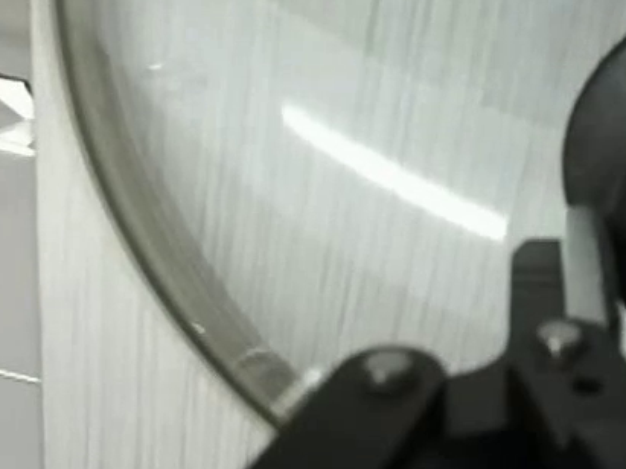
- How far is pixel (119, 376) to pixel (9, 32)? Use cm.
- Approximately 74.0 centimetres.
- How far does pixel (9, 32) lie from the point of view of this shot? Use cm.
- Pixel (9, 32) sits about 96.5 centimetres away.
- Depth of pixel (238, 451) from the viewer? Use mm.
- I'd say 282 millimetres.
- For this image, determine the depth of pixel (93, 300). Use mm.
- I'd say 267 millimetres.
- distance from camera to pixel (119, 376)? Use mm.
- The camera is 279 millimetres from pixel (119, 376).
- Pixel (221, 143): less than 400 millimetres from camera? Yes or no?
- Yes
